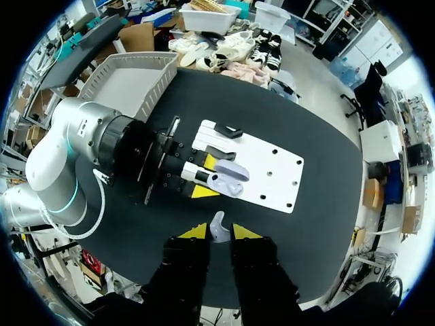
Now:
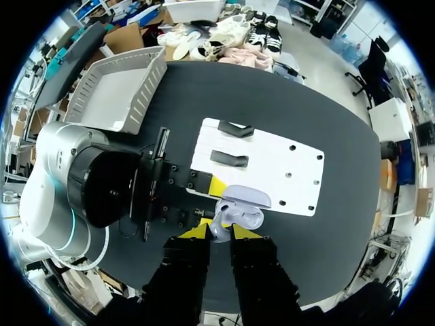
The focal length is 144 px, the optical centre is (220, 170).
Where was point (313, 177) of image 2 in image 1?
[292, 178]
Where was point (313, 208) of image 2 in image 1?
[291, 205]
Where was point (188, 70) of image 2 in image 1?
[193, 77]
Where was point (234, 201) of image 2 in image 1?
[222, 172]
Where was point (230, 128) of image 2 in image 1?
[224, 130]
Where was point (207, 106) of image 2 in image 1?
[207, 111]
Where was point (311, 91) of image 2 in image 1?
[300, 107]
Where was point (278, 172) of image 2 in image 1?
[260, 169]
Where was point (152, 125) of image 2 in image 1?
[157, 119]
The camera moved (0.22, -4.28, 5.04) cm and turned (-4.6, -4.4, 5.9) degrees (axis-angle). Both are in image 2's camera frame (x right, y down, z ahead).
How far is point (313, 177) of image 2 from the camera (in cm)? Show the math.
Same point in image 1: (292, 178)
Lens distortion: too large to triangulate
Depth ≈ 28.1 cm
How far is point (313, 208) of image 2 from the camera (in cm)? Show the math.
Same point in image 1: (291, 205)
Lens distortion: too large to triangulate
Depth ≈ 27.0 cm
